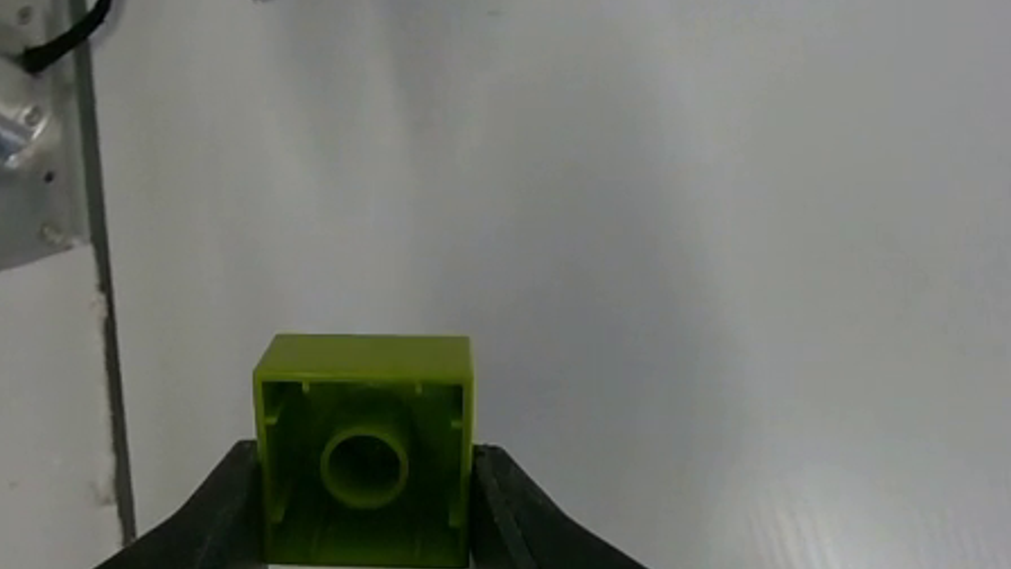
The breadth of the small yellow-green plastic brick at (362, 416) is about 0.03 meters.
